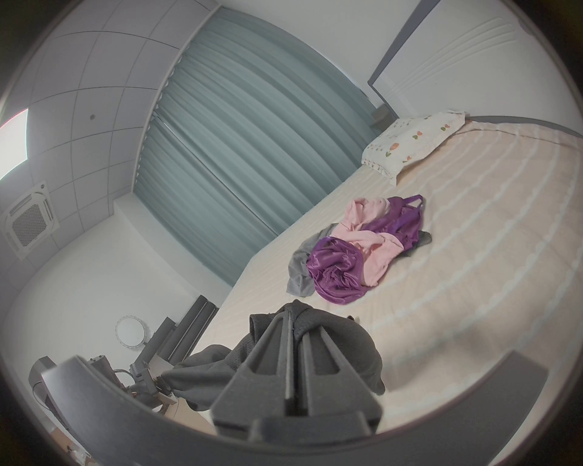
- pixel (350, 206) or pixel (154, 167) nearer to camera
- The closer one is pixel (350, 206).
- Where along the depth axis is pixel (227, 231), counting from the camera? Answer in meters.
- Approximately 2.12 meters.
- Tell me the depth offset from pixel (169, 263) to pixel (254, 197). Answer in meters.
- About -0.45 meters.
